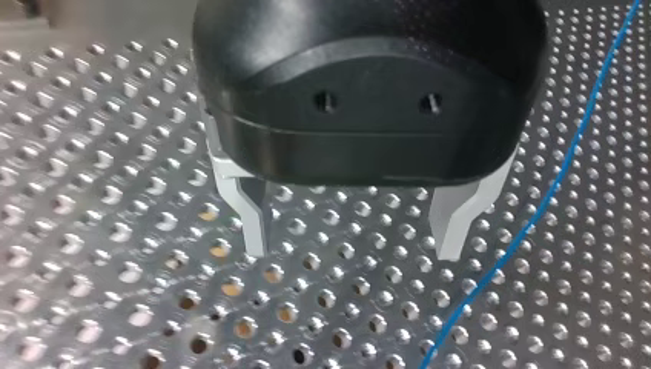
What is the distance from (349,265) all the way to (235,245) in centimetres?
5.8

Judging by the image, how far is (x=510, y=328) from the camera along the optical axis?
246 millimetres

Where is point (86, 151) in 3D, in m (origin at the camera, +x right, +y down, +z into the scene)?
(-0.117, -0.023, 0.226)

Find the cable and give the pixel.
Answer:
[541, 209]

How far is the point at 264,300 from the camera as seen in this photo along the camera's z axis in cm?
21.7

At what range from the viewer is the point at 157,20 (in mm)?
271

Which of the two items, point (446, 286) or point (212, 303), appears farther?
point (446, 286)

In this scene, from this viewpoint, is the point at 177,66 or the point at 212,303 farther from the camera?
the point at 177,66

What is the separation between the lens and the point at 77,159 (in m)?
0.223

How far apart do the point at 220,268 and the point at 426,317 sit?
105 millimetres

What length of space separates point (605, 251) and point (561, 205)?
0.038 metres

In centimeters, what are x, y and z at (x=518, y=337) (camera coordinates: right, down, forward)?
(9.8, 7.2, 24.5)

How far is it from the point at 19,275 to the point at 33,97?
9.1 centimetres

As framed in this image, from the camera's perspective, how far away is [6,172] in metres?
0.211

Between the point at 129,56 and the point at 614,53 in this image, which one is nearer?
the point at 129,56

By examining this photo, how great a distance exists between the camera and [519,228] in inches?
10.86

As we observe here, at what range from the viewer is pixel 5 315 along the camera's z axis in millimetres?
186

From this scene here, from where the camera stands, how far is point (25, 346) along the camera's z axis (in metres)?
0.184
